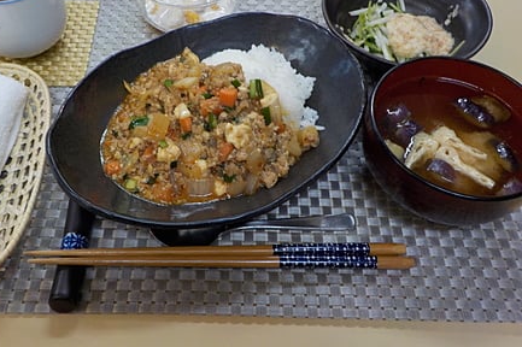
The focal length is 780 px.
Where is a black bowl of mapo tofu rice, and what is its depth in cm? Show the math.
Position in the image: (209, 124)
Edges: (54, 170), (361, 76)
Apparent size = √((361 - 54)² + (170 - 76)²) = 321 px
Physical size ≈ 21.1 cm
Depth = focal length · physical size / apparent size = 780 · 21.1 / 321 = 51.3 cm
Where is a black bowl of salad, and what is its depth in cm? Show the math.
Position in the image: (403, 12)
Edges: (322, 1), (491, 25)
Apparent size = √((491 - 322)² + (25 - 1)²) = 171 px
Physical size ≈ 13.0 cm
Depth = focal length · physical size / apparent size = 780 · 13.0 / 171 = 59.3 cm
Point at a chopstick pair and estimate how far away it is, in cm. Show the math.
Position in the image: (235, 257)
Edges: (25, 253), (412, 260)
Apparent size = √((412 - 25)² + (260 - 253)²) = 387 px
Physical size ≈ 23.1 cm
Depth = focal length · physical size / apparent size = 780 · 23.1 / 387 = 46.6 cm
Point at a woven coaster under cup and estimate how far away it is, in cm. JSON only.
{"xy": [52, 59], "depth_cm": 58.4}
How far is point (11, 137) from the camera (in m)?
0.510
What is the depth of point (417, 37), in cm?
58.0
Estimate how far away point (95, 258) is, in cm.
45.5
